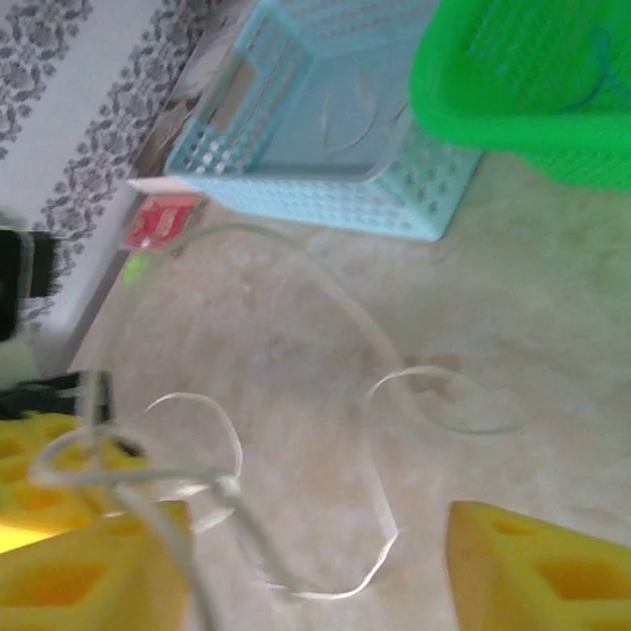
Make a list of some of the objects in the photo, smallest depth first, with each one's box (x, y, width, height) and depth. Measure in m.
1. light blue plastic basket: [165, 0, 314, 239], 0.520 m
2. red packet: [124, 194, 76, 56], 0.655 m

